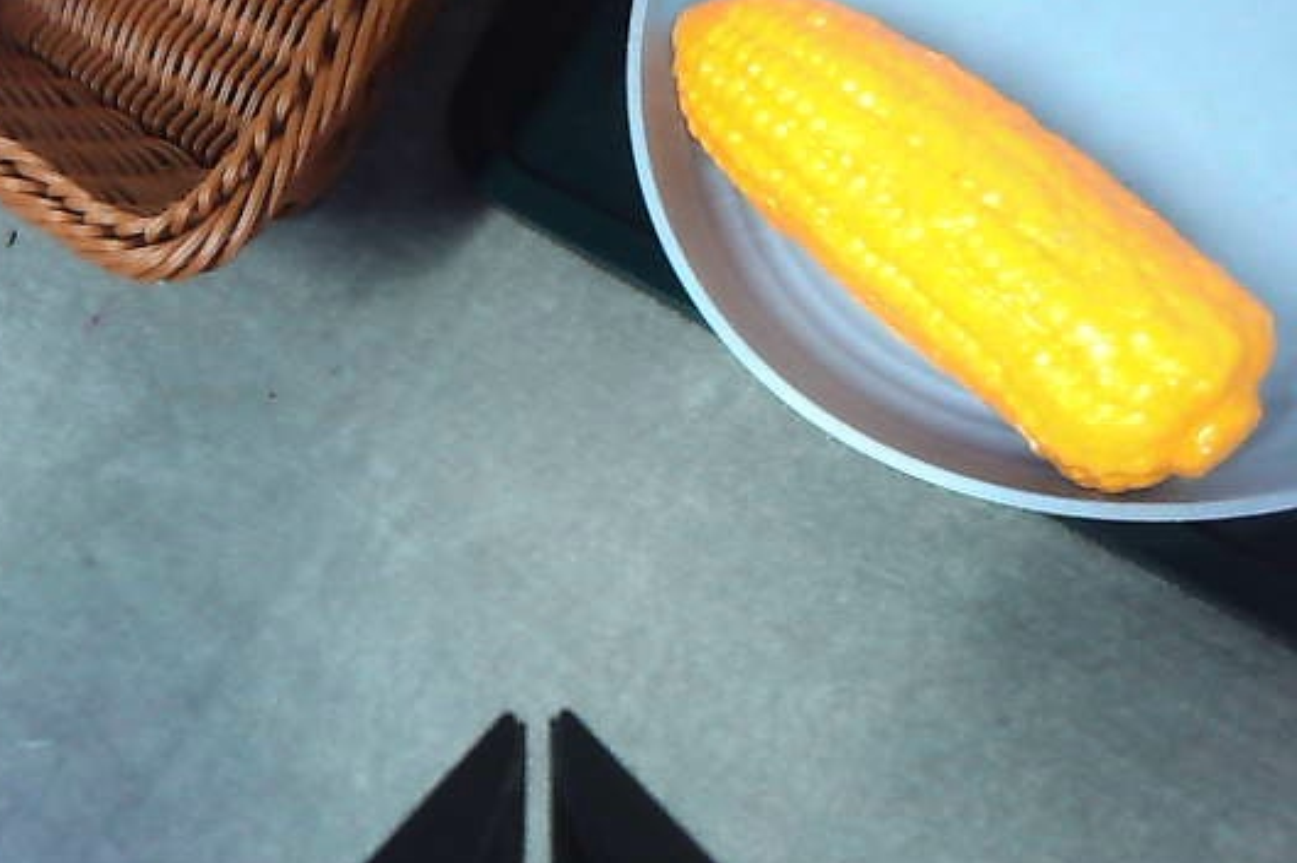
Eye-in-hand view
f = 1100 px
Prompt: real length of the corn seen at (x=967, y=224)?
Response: It measures roughly 0.133 m.

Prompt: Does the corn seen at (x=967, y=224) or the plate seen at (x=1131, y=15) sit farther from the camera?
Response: The plate, it's more distant.

